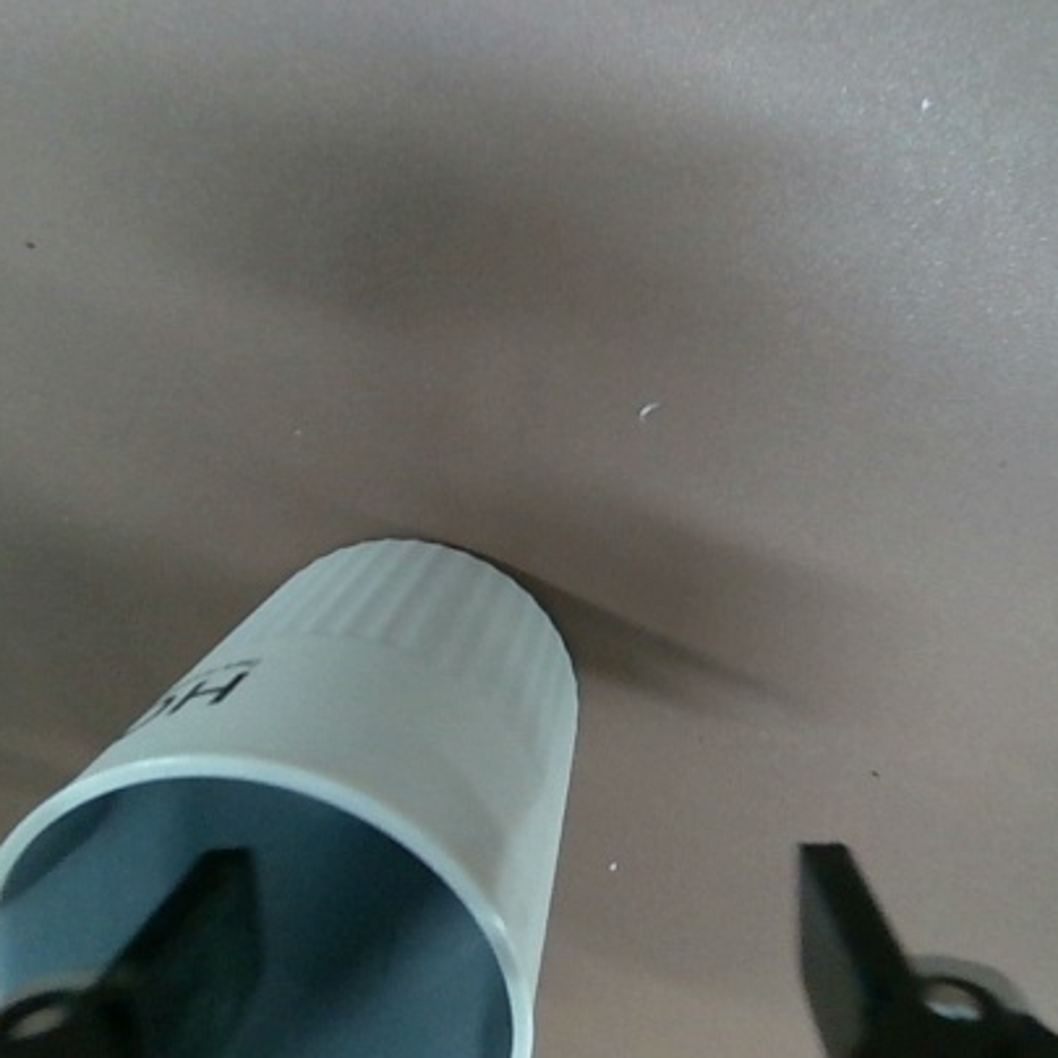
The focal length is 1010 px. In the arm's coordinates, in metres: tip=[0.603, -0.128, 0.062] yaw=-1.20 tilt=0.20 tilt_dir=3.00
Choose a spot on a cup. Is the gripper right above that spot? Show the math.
Cup: at (343, 850)
Where the gripper would land: (530, 868)
Gap right in the picture ≈ -0.046 m
Gap up in the picture ≈ -0.024 m
Picture right, in the arm's axes = (cos(yaw), sin(yaw)) = (cos(-1.20), sin(-1.20)) = (0.362, -0.932)
Picture up, in the arm's axes = (-sin(yaw), cos(yaw)) = (0.932, 0.362)
Move = gap right × picture right + gap up × picture up = -0.046 × (0.362, -0.932) + (-0.024) × (0.932, 0.362) = (-0.039, 0.034) m
Goal = tip + move = (0.603, -0.128) + (-0.039, 0.034) = (0.564, -0.094) m
Distance to move = √((-0.039)² + 0.034²) = 0.052 m
Lined up (within 0.02 m)? 0.052 ≥ 0.02, so no
